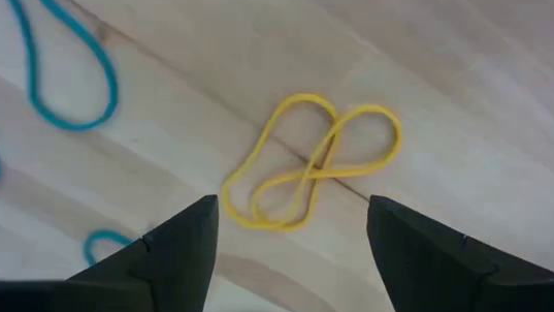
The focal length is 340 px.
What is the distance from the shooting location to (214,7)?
0.113 metres

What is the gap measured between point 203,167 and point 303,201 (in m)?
0.046

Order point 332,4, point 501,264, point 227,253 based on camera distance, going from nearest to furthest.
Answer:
1. point 501,264
2. point 332,4
3. point 227,253

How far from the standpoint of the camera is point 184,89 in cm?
12.8

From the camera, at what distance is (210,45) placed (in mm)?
119

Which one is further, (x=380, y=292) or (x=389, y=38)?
(x=380, y=292)

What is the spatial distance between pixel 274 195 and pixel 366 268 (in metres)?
0.059

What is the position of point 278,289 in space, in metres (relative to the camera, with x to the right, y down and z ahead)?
(0.000, 0.070, 0.176)

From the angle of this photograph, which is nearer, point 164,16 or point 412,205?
point 164,16

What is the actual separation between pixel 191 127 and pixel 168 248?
0.246ft

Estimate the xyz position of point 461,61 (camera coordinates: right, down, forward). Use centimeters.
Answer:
(6.2, -3.2, 11.4)

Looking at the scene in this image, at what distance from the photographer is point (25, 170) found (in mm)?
155

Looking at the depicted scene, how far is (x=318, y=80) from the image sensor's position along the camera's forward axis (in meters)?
0.121

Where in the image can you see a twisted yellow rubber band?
[308,175]

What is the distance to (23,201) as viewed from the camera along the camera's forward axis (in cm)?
16.5

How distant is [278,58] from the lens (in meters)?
0.119

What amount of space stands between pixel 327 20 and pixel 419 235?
0.240ft

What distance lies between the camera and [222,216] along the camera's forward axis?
15.6cm
